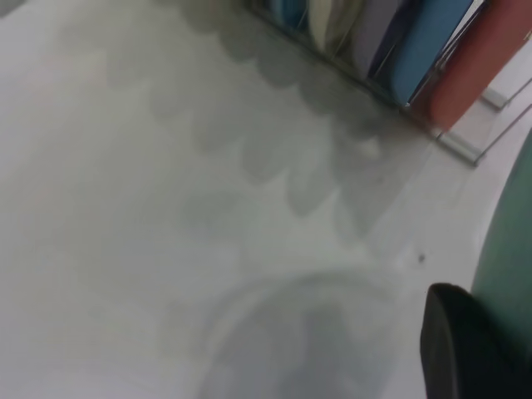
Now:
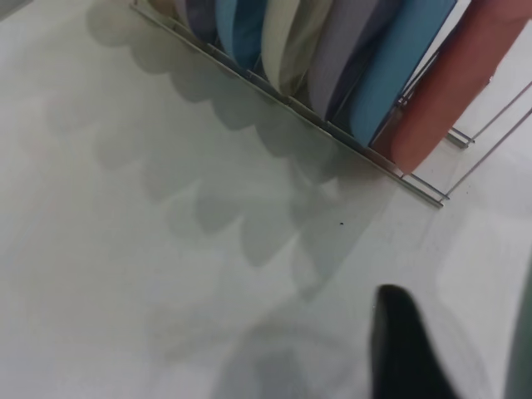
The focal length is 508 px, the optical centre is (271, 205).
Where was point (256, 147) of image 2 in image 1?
[299, 105]
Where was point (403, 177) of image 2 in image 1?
[440, 137]
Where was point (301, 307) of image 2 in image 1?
[342, 254]
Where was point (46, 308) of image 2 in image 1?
[114, 245]
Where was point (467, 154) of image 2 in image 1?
[502, 116]
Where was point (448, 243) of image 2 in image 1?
[482, 201]
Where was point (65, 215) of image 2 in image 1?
[127, 163]
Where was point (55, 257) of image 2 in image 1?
[120, 200]
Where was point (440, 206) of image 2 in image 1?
[475, 166]
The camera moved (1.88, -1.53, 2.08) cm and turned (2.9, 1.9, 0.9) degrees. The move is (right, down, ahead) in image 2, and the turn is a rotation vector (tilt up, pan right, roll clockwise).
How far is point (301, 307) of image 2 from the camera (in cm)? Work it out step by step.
Same point in image 1: (342, 254)
Lens distortion: small
Without the rotation = (342, 254) rotated by (-2.9, -1.9, -0.9) degrees = (326, 279)
Disparity in y = 279 − 307 = -28 px
Pixels from centre = 279 − 205 = 74 px
Depth = (focal length × move down − pixels from centre × move ahead) ÷ disparity = (508 × (-1.53) − 74 × 2.08) ÷ (-28) = (-777.24 − 153.92) ÷ (-28) = -931.16 ÷ (-28) = 33.3 cm
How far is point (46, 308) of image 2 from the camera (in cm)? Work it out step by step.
Same point in image 1: (114, 245)
Lens distortion: small
Without the rotation = (114, 245) rotated by (-2.9, -1.9, -0.9) degrees = (95, 274)
Disparity in x = 95 − 46 = 49 px
Pixels from centre = 95 − 271 = -176 px
Depth = (focal length × move right − pixels from centre × move ahead) ÷ disparity = (508 × 1.88 − (-176) × 2.08) ÷ 49 = (955.04 − (-366.08)) ÷ 49 = 1321.12 ÷ 49 = 27.0 cm
